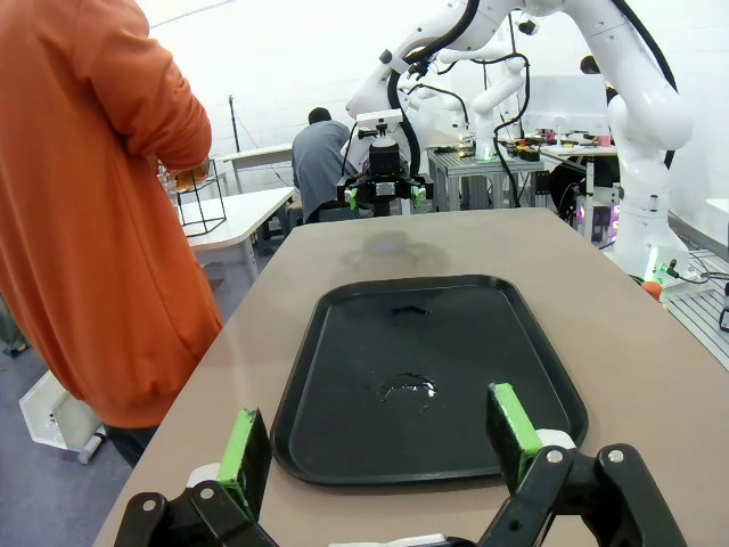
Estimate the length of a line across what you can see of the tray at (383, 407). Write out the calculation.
Real size ≈ 27.4 cm
Edge pixels: (285, 390), (564, 369)
Size in pixels = √((564 - 285)² + (390 - 369)²) = 280 px
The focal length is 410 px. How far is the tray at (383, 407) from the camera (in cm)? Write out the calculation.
Distance from the camera = focal length · real size / size in pixels = 410 · 27.4 / 280 = 40.1 cm
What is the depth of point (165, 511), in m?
0.09
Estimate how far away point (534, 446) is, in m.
0.10
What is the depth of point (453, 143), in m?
2.81
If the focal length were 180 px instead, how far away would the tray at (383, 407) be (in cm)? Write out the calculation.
Distance from the camera = focal length · real size / size in pixels = 180 · 27.4 / 280 = 17.6 cm
